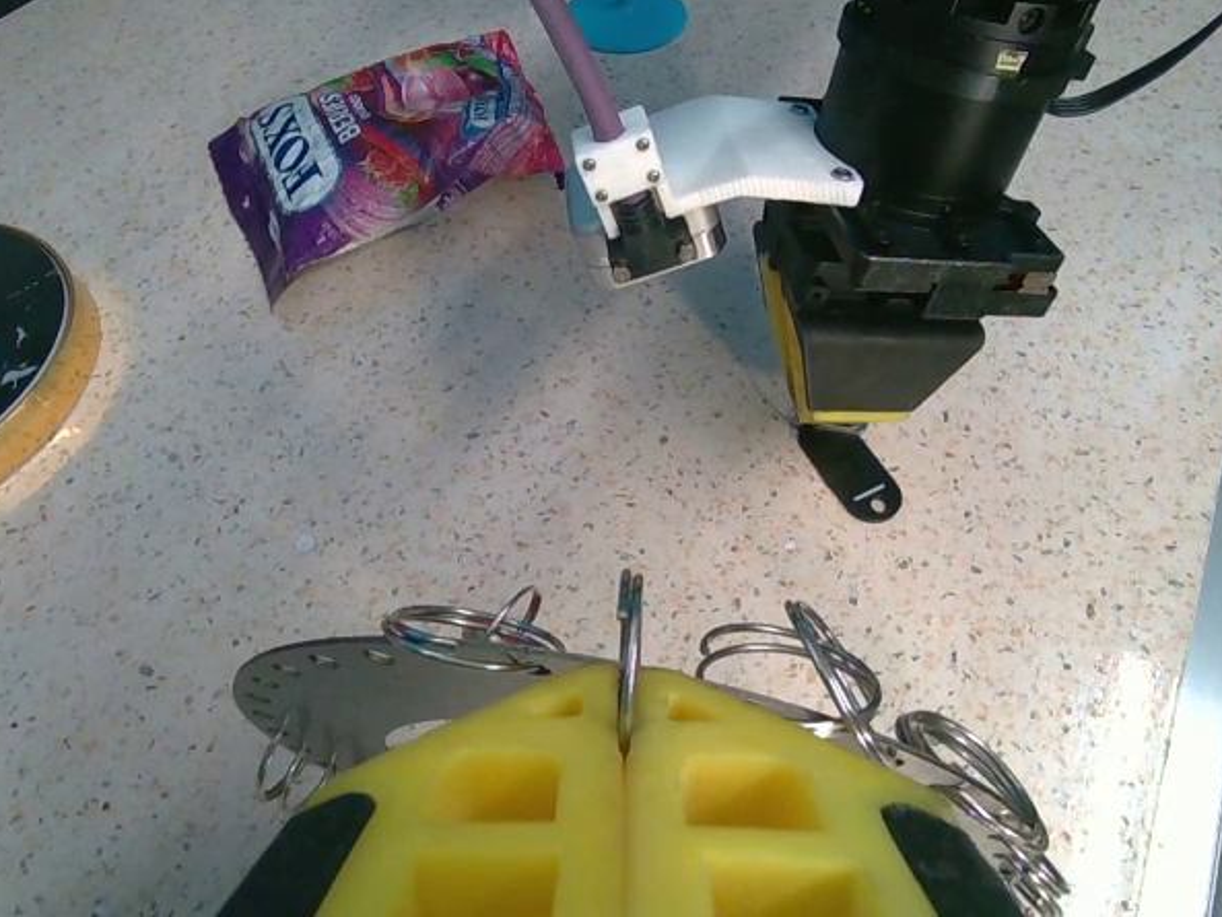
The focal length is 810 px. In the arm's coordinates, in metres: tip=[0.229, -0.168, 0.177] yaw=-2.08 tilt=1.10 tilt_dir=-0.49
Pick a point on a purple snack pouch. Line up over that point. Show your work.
Purple snack pouch: at (380, 124)
Spot straight below the gripper: (645, 880)
Offset right in the image ≈ -0.116 m
Offset up in the image ≈ 0.287 m
Image right, in the arm's axes = (cos(yaw), sin(yaw)) = (cos(-2.08), sin(-2.08)) = (-0.487, -0.873)
Image up, in the arm's axes = (-sin(yaw), cos(yaw)) = (0.873, -0.487)
Move = offset right * image right + offset up * image up = -0.116 * (-0.487, -0.873) + 0.287 * (0.873, -0.487) = (0.307, -0.039) m
Target = tip + move = (0.229, -0.168) + (0.307, -0.039) = (0.536, -0.207) m
Distance to move = sqrt(0.307^2 + (-0.039)^2) = 0.309 m
Lined up to begin with (within 0.02 m)? 0.309 >= 0.02, so no
